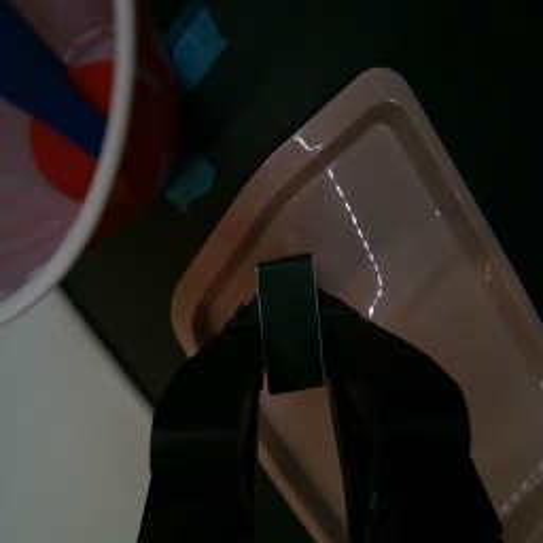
distance camera to the pink plate at pixel [404, 234]:
17.2 cm
depth reading for pixel [238, 130]:
16.8 cm
pixel [158, 478] distance to camera:
7.0 cm
